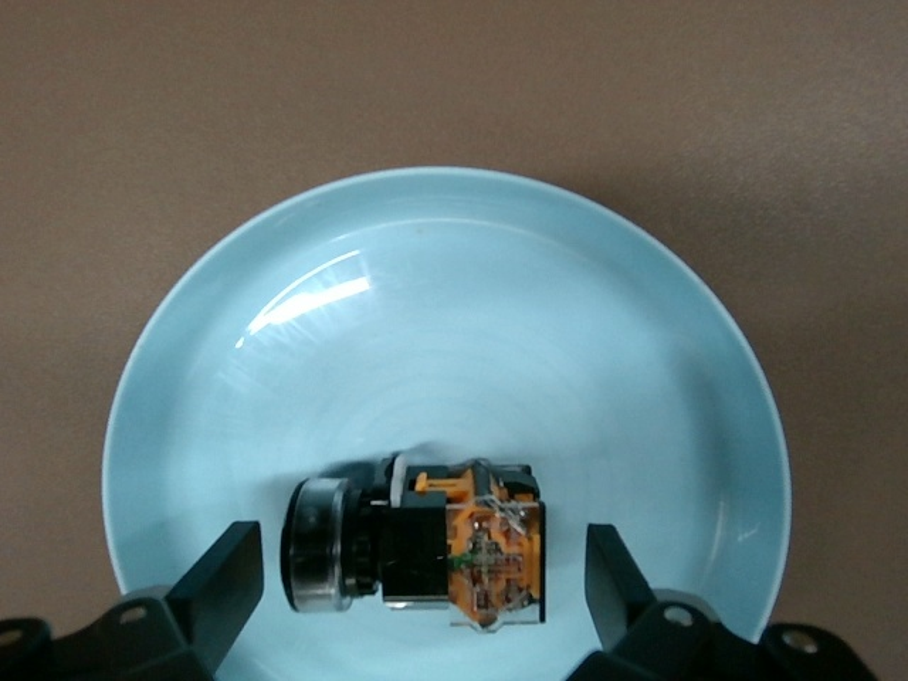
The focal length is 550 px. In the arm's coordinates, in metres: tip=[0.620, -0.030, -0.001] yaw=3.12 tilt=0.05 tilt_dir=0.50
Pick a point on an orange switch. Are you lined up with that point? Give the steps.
Orange switch: at (419, 546)
Going straight down, the gripper lands at: (424, 554)
Offset right in the image ≈ 0.003 m
Offset up in the image ≈ 0.015 m
Image right, in the arm's axes = (cos(yaw), sin(yaw)) = (cos(3.12), sin(3.12)) = (-1.000, 0.022)
Image up, in the arm's axes = (-sin(yaw), cos(yaw)) = (-0.022, -1.000)
Move = offset right · image right + offset up · image up = 0.003 · (-1.000, 0.022) + 0.015 · (-0.022, -1.000) = (-0.003, -0.015) m
New position = tip + move = (0.620, -0.030) + (-0.003, -0.015) = (0.617, -0.045) m
Distance to move = √((-0.003)² + (-0.015)²) = 0.015 m
Lined up (within 0.02 m)? 0.015 < 0.02, so yes
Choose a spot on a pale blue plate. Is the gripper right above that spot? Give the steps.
Pale blue plate: at (426, 270)
Going straight down, the gripper lands at: (424, 554)
Offset right in the image ≈ 0.004 m
Offset up in the image ≈ 0.084 m
Image right, in the arm's axes = (cos(yaw), sin(yaw)) = (cos(3.12), sin(3.12)) = (-1.000, 0.022)
Image up, in the arm's axes = (-sin(yaw), cos(yaw)) = (-0.022, -1.000)
Move = offset right · image right + offset up · image up = 0.004 · (-1.000, 0.022) + 0.084 · (-0.022, -1.000) = (-0.006, -0.084) m
New position = tip + move = (0.620, -0.030) + (-0.006, -0.084) = (0.614, -0.114) m
Distance to move = √((-0.006)² + (-0.084)²) = 0.084 m
Lined up (within 0.02 m)? 0.084 ≥ 0.02, so no
